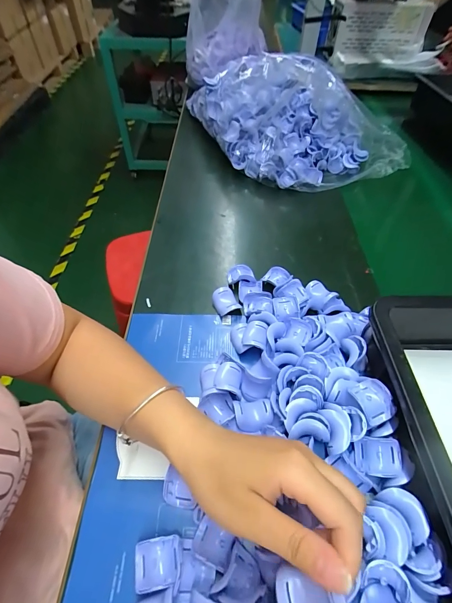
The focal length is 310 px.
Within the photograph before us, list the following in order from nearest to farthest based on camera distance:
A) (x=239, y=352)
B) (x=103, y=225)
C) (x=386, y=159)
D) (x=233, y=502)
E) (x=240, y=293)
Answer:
1. (x=233, y=502)
2. (x=239, y=352)
3. (x=240, y=293)
4. (x=386, y=159)
5. (x=103, y=225)

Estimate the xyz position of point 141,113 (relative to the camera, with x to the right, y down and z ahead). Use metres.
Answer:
(-0.460, -1.028, 1.687)

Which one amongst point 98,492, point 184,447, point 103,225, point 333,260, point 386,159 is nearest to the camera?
point 184,447

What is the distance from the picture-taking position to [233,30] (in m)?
0.714

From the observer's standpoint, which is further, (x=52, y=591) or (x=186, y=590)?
(x=52, y=591)

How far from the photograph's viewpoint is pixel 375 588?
0.230 metres

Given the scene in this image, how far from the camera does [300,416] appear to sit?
287 millimetres

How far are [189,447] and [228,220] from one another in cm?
38.9

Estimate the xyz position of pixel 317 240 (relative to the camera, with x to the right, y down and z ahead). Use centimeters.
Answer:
(14.3, -9.5, 48.2)

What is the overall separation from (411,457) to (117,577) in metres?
0.261

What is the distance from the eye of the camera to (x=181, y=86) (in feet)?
5.036

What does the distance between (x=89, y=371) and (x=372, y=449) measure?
0.270 m

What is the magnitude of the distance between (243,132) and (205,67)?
0.252m

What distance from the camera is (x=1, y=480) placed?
0.202 m

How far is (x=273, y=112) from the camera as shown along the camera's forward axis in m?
0.567

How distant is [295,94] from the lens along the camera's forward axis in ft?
1.919

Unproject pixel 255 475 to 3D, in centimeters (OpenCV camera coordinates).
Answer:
(1.8, 10.5, 18.6)

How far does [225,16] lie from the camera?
0.674 m

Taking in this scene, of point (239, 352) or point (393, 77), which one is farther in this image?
point (393, 77)

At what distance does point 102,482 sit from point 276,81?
2.282 feet

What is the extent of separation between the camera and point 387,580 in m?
0.224

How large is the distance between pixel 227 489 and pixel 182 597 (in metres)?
0.120
